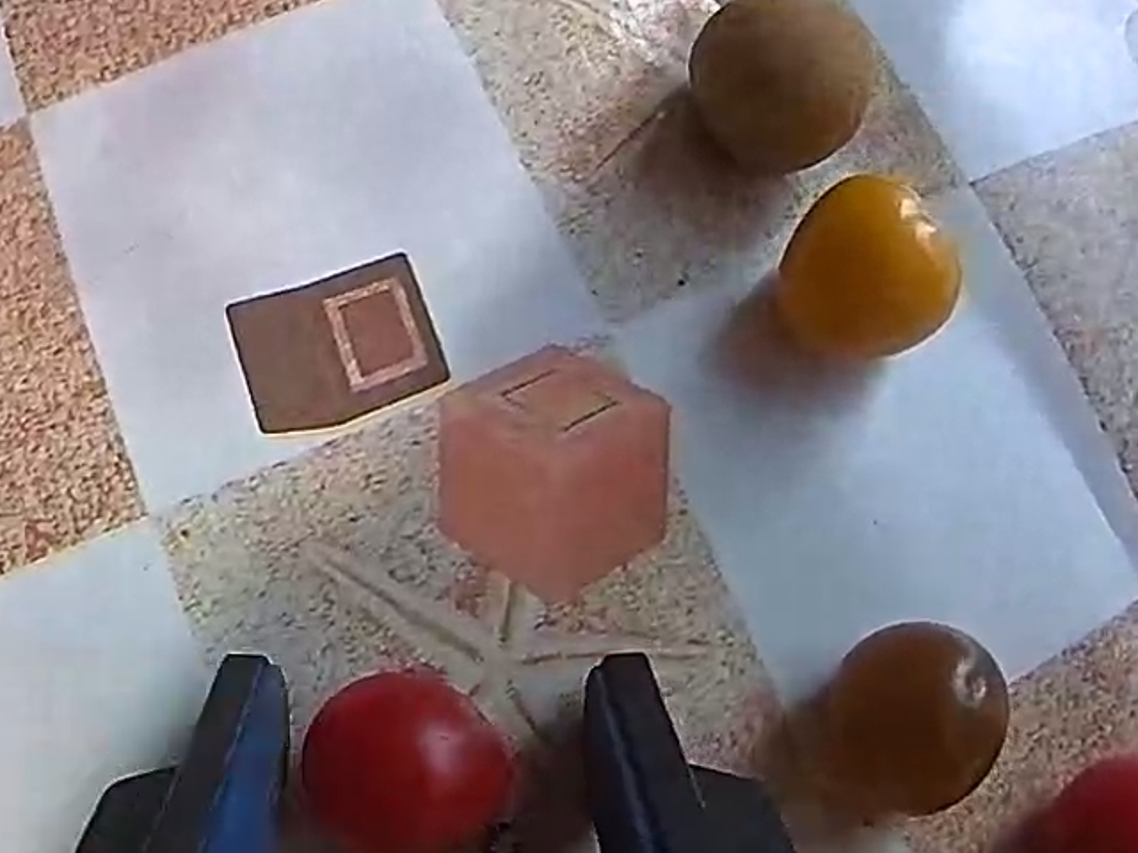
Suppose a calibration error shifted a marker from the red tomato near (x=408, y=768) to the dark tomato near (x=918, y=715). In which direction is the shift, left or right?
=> Right
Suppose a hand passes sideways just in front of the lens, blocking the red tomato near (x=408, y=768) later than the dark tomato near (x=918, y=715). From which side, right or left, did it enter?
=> Right
